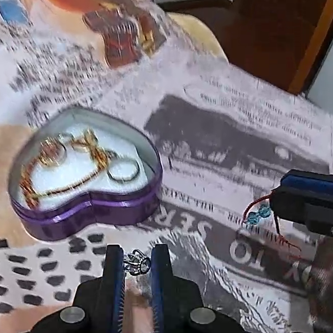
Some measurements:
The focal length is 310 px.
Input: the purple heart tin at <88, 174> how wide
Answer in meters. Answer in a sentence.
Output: The width across the purple heart tin at <88, 174> works out to 0.101 m.
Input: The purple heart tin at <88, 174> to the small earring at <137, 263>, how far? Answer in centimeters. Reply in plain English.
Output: Straight-line distance, the purple heart tin at <88, 174> to the small earring at <137, 263>: 6.6 cm.
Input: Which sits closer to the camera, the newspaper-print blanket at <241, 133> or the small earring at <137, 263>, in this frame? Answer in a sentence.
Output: Measured from the camera, the closer of the newspaper-print blanket at <241, 133> and the small earring at <137, 263> is the small earring.
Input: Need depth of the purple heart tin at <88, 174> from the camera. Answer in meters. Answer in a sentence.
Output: The z-distance from the camera to the purple heart tin at <88, 174> is 0.204 m.
